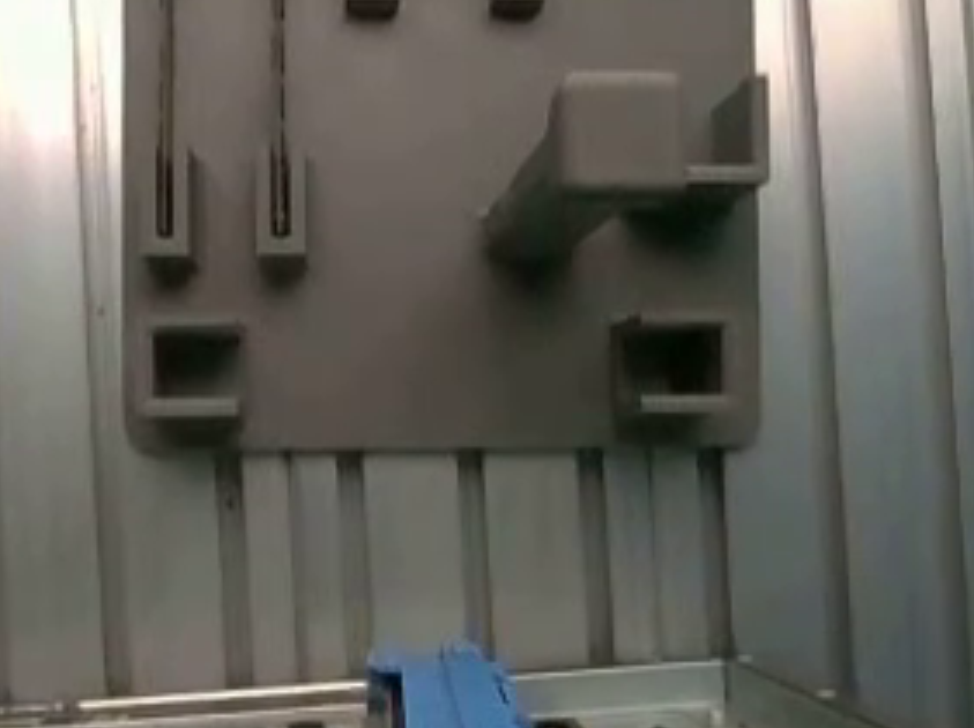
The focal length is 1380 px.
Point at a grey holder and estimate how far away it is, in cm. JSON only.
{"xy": [445, 102], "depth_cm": 44.6}
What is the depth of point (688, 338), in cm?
42.3
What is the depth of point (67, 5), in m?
0.46
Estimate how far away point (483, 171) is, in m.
0.45
